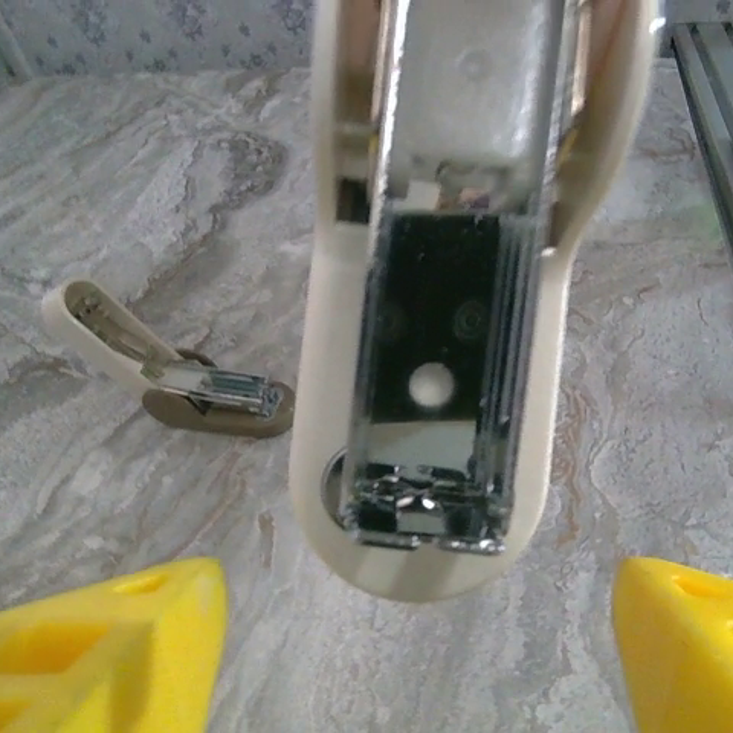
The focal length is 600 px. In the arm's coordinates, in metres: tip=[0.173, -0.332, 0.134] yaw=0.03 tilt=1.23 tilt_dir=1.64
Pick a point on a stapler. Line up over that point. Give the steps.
Stapler: pixel (466, 217)
Spot straight below the gripper: (419, 592)
Offset right in the picture ≈ 0.012 m
Offset up in the picture ≈ 0.020 m
Picture right, in the arm's axes = (cos(yaw), sin(yaw)) = (cos(0.03), sin(0.03)) = (1.000, 0.030)
Picture up, in the arm's axes = (-sin(yaw), cos(yaw)) = (-0.030, 1.000)
Move = offset right × picture right + offset up × picture up = 0.012 × (1.000, 0.030) + 0.020 × (-0.030, 1.000) = (0.011, 0.020) m
New position = tip + move = (0.173, -0.332) + (0.011, 0.020) = (0.184, -0.312) m
Distance to move = √(0.011² + 0.020²) = 0.023 m
Lined up before the move (within 0.02 m)? 0.023 ≥ 0.02, so no
